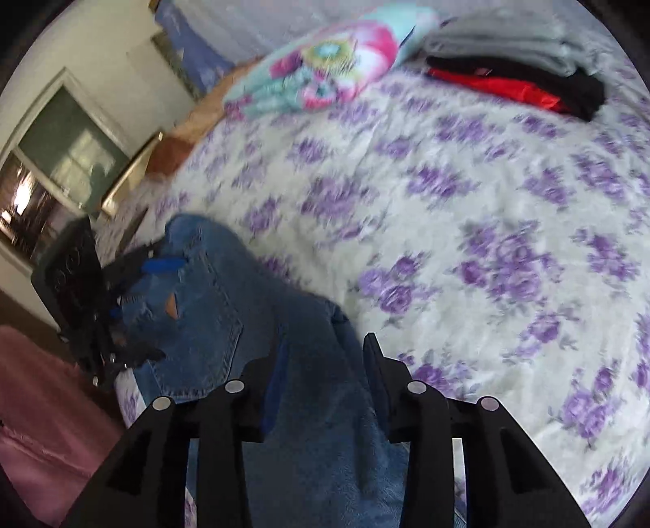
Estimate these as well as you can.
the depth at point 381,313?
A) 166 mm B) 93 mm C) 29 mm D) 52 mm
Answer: A)
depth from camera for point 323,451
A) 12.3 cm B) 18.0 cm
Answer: A)
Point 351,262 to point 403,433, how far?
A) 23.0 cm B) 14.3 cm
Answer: B)
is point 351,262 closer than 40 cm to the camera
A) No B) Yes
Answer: B)
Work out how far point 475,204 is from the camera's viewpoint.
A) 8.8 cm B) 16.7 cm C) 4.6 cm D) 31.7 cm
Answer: B)
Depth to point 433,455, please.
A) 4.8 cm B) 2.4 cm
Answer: A)
